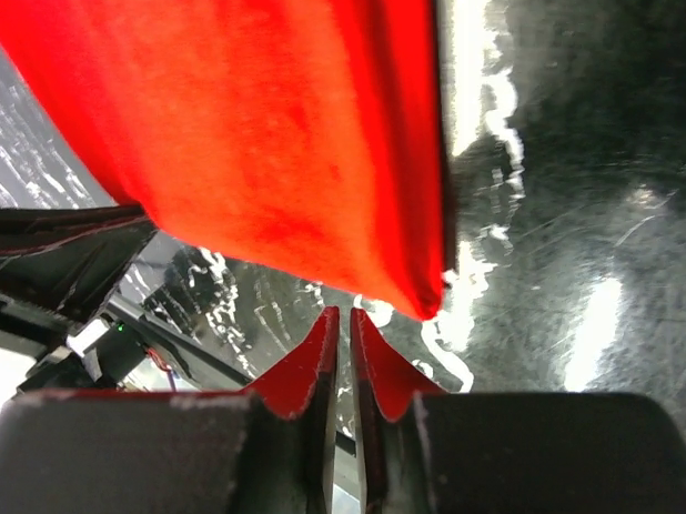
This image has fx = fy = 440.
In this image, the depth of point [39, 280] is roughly 24.7 cm.
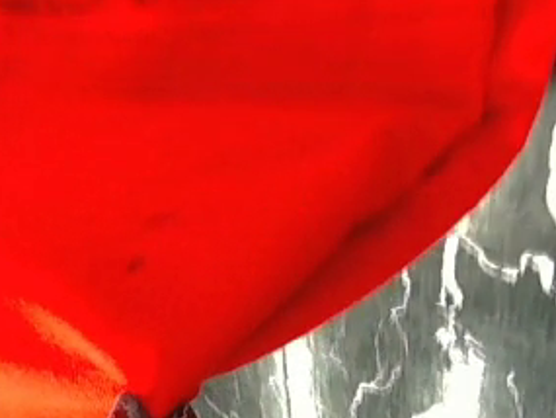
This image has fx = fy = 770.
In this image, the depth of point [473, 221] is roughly 26.9 cm.
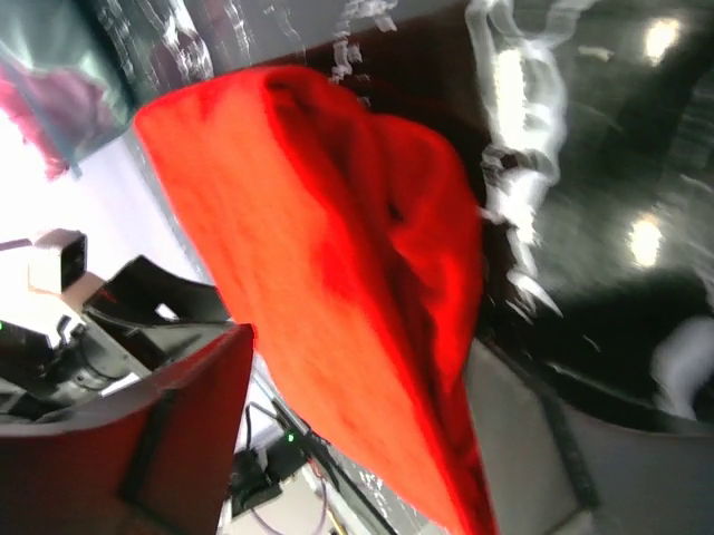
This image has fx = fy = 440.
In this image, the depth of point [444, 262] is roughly 11.5 cm.
